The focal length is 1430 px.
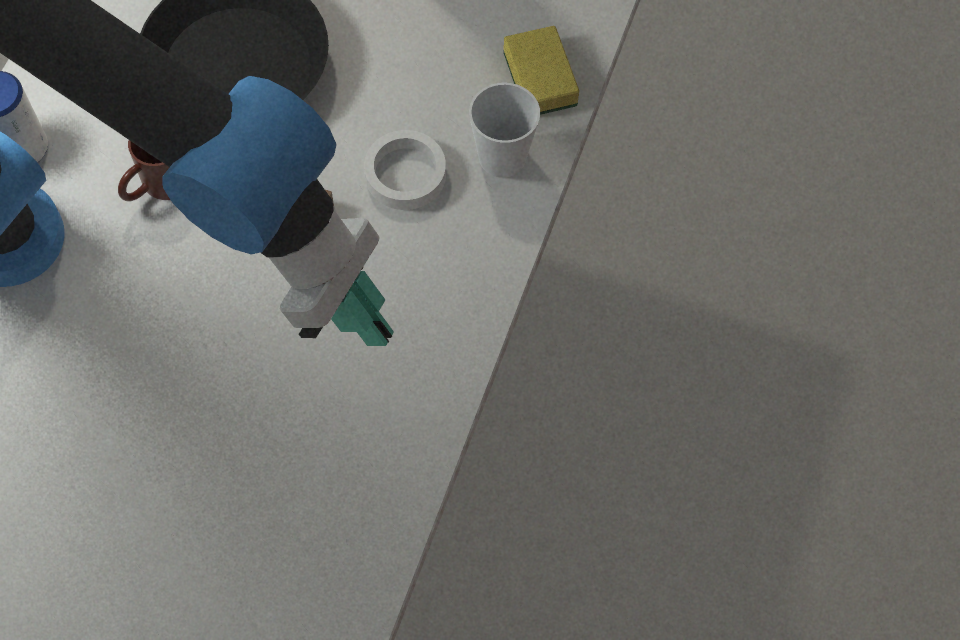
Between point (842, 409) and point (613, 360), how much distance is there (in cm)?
41.3

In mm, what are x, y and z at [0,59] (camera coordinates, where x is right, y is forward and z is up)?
(-949, 2834, 516)

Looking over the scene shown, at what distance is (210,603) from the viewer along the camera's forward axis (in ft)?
5.046

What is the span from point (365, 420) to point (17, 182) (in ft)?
1.539

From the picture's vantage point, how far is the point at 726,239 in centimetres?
267.9

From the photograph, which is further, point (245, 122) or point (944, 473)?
point (944, 473)

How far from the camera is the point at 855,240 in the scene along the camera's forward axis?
2681mm

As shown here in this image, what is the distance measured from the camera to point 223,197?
1120mm

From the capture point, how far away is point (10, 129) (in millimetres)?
1686

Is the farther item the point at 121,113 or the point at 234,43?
the point at 234,43

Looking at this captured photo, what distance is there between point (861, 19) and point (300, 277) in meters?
2.000

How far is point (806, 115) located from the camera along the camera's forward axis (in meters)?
2.799

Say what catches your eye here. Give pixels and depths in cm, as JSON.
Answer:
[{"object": "sponge", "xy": [542, 68], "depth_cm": 179.8}]

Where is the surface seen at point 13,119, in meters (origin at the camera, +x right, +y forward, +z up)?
(-0.546, 1.675, 0.235)

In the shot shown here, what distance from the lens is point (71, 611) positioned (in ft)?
5.029

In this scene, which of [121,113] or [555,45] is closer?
[121,113]

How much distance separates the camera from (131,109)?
1139 mm

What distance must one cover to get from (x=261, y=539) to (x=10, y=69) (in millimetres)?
715
